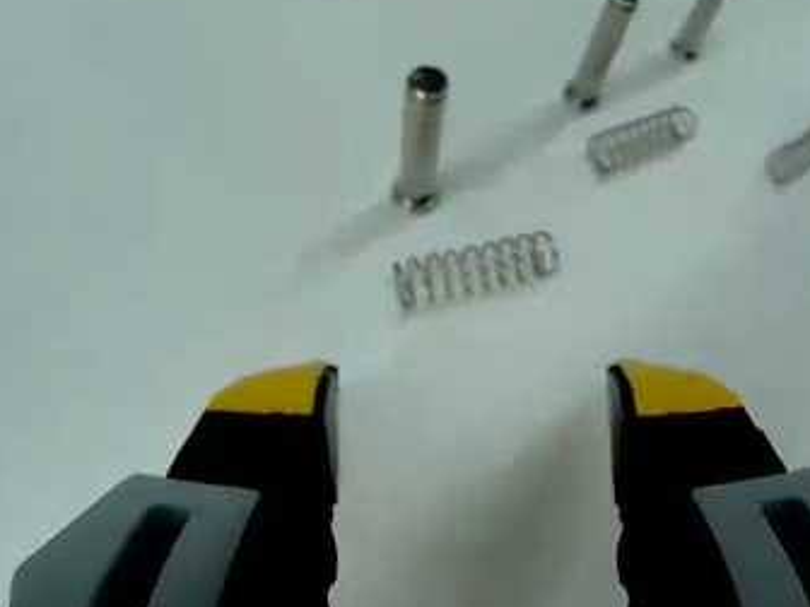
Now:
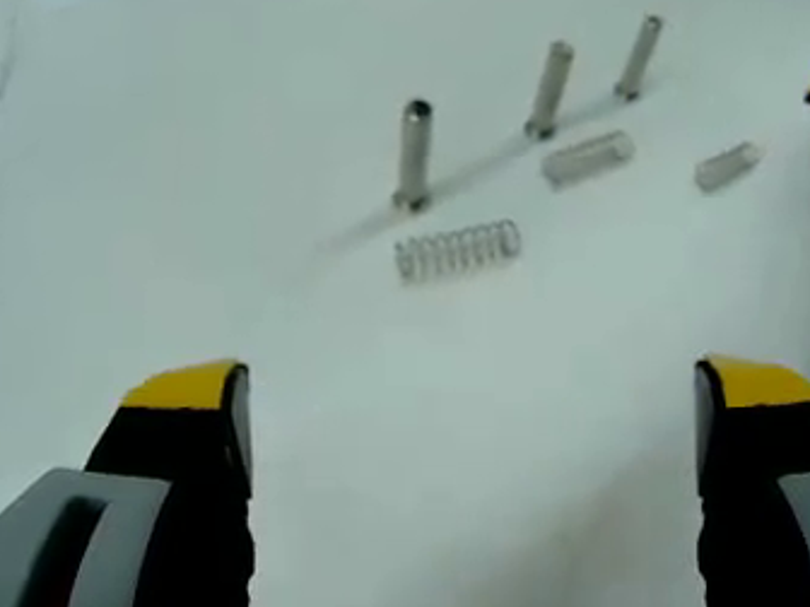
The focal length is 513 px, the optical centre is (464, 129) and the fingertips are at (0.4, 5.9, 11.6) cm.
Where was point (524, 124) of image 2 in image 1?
[563, 88]
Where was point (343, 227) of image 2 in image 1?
[326, 233]
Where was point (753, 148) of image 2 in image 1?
out of view
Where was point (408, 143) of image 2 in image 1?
[413, 125]
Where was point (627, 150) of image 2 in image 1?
[689, 128]
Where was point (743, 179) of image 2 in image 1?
out of view
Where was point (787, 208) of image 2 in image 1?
out of view
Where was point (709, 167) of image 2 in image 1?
[783, 157]
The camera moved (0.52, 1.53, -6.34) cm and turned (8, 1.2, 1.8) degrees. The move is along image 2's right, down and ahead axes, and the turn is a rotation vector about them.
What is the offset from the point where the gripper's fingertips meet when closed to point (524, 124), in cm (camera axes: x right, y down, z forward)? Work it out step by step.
Same point in image 1: (563, 88)
Lens distortion: small
Without the rotation = (563, 88) rotated by (-8, -1.2, -1.8) degrees = (552, 157)
Disparity in y = 157 - 124 = 33 px
Pixels from centre = 157 - 129 = 28 px
Depth = (focal length * move down - pixels from centre * move ahead) / disparity = (513 * 1.53 - 28 * (-6.34)) / 33 = (784.89 - (-177.52)) / 33 = 962.41 / 33 = 29.2 cm
Right of the camera = (x - centre x) * depth / focal length = (524 - 464) * 29.2 / 513 = 3.4 cm
Down from the camera = (y - centre y) * depth / focal length = (124 - 129) * 29.2 / 513 = -0.3 cm
Offset = (right, down, depth) - fingertips = (3.4, -0.3, 29.2) - (0.4, 5.9, 11.6) = (3.0, -6.2, 17.6) cm
Is that point where the fingertips would close? no
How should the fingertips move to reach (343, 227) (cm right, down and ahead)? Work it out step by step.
Same point in image 1: (326, 233)
Lens distortion: small
Without the rotation = (326, 233) rotated by (-8, -1.2, -1.8) degrees = (313, 316)
Disparity in y = 316 - 227 = 89 px
Pixels from centre = 316 - 129 = 187 px
Depth = (focal length * move down - pixels from centre * move ahead) / disparity = (513 * 1.53 - 187 * (-6.34)) / 89 = (784.89 - (-1185.58)) / 89 = 1970.47 / 89 = 22.1 cm
Right of the camera ~ -5.4 cm
Down from the camera ~ 4.4 cm
Offset = (right, down, depth) - fingertips = (-5.4, 4.4, 22.1) - (0.4, 5.9, 11.6) = (-5.8, -1.5, 10.5) cm
Is that point where the fingertips would close? no
